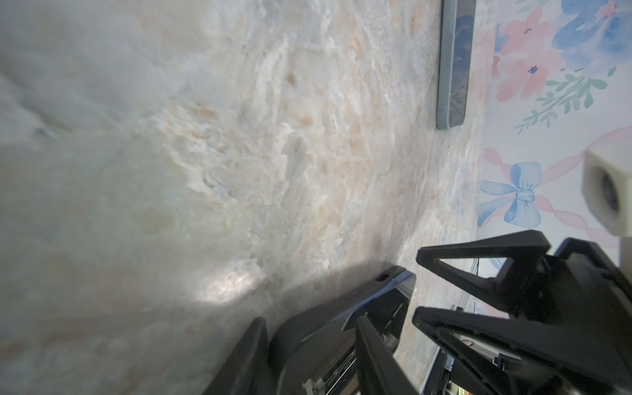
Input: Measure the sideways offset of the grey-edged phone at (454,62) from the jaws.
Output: I'd say 13.9 cm right.
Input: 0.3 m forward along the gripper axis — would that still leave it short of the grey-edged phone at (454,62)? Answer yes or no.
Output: No.
